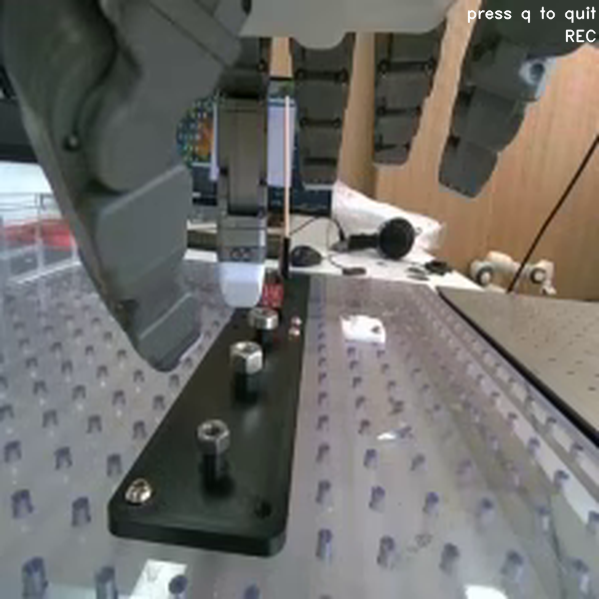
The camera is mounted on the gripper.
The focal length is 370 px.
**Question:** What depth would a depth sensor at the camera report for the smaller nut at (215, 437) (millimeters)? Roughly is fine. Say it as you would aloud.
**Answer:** One hundred fifty-five millimetres

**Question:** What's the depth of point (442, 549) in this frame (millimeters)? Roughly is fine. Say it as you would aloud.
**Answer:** One hundred forty-five millimetres

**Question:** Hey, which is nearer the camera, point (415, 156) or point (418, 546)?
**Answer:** Point (418, 546)

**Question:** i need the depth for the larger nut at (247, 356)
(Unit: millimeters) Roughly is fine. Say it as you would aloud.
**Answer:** Two hundred eighteen millimetres

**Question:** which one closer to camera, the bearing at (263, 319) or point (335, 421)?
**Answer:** Point (335, 421)

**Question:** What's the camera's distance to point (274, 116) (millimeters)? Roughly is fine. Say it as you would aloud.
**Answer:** One thousand one hundred fifty-six millimetres

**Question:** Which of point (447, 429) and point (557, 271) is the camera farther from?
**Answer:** Point (557, 271)

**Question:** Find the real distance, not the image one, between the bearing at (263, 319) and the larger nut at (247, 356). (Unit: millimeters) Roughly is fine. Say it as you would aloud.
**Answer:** Sixty-eight millimetres

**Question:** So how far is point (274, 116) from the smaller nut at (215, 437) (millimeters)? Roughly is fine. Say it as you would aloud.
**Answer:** One thousand one hundred ten millimetres

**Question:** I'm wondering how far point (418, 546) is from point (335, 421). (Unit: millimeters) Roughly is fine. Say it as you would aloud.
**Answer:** Eighty millimetres

